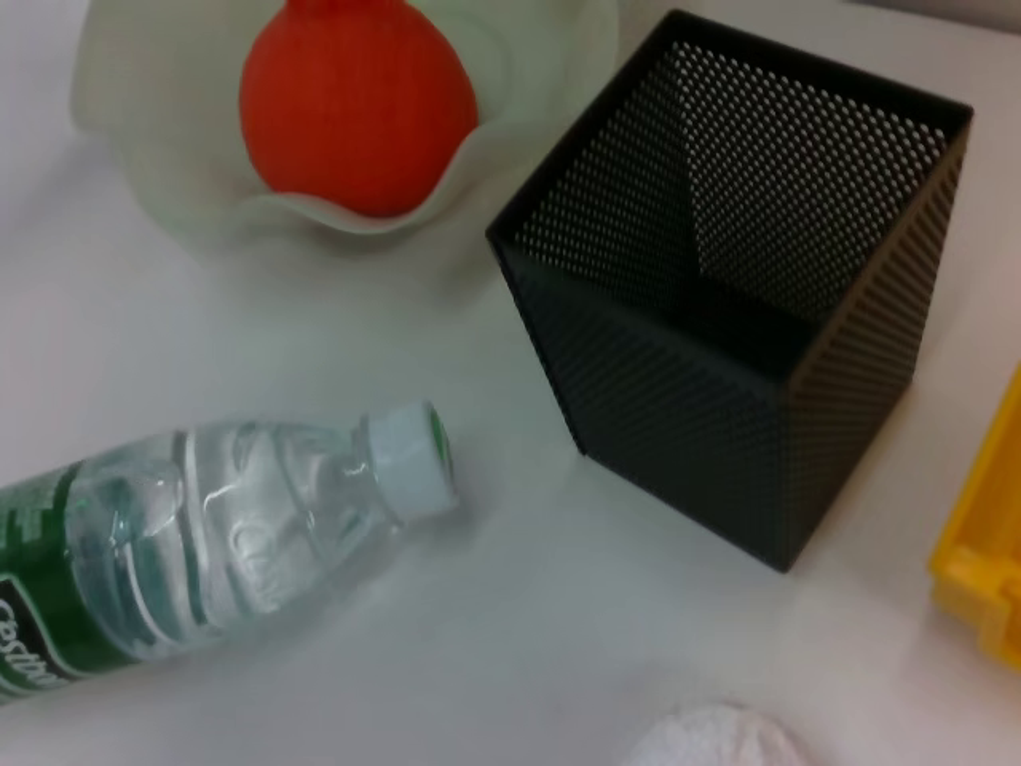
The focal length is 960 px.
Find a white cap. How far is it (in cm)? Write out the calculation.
Position in the image: (409, 446)
Edge pixels: (399, 409), (426, 517)
Apparent span = √((426 − 399)² + (517 − 409)²) = 111 px
Actual span ≈ 3.2 cm
Depth = focal length × actual span ÷ apparent span = 960 × 3.2 ÷ 111 = 27.7 cm
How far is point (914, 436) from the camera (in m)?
0.274
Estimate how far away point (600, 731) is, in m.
0.253
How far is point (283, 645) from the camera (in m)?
0.285
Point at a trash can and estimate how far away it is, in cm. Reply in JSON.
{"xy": [721, 251], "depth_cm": 29.2}
